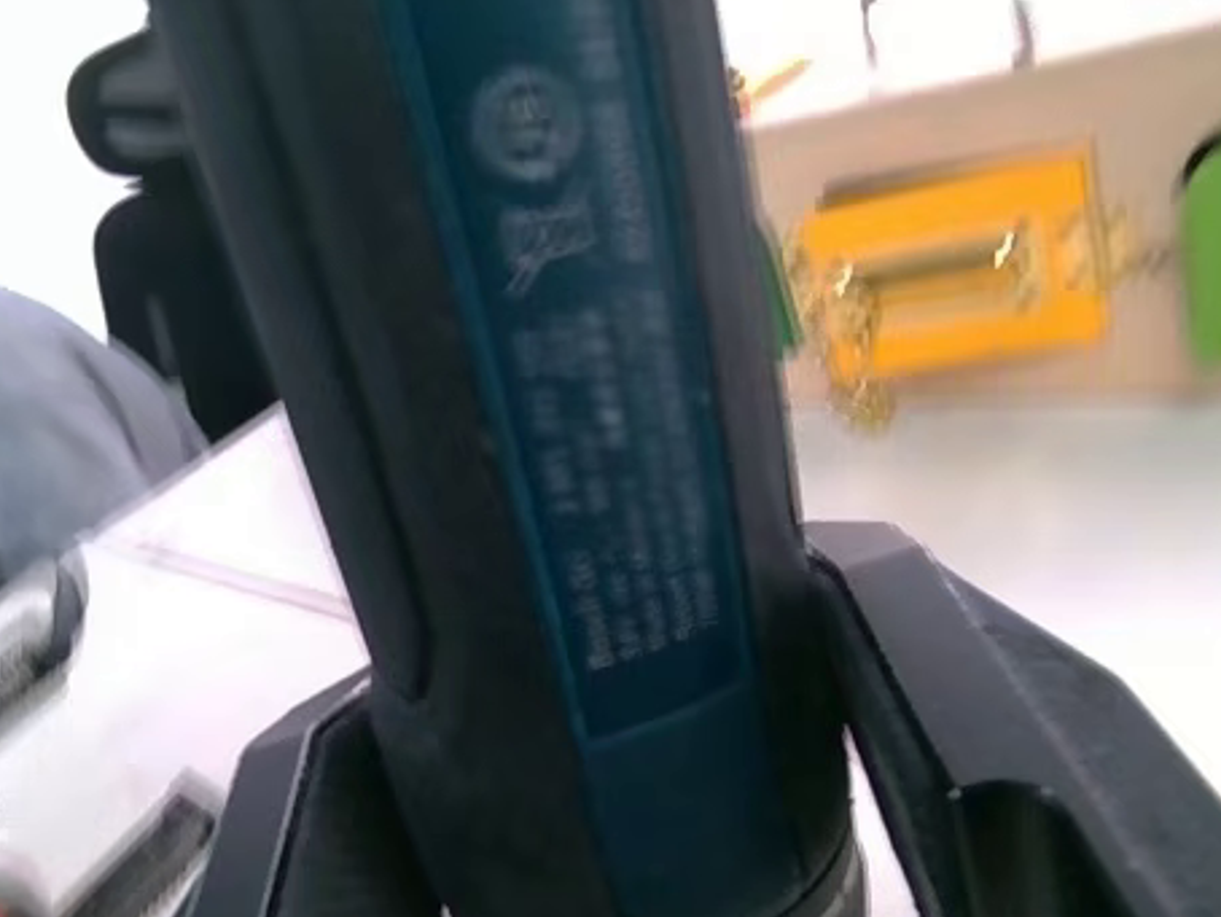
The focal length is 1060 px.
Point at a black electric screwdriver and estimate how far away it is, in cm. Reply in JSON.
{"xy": [480, 194], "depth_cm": 5.6}
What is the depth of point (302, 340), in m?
0.061
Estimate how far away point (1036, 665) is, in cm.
6.4
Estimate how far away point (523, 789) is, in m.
0.069
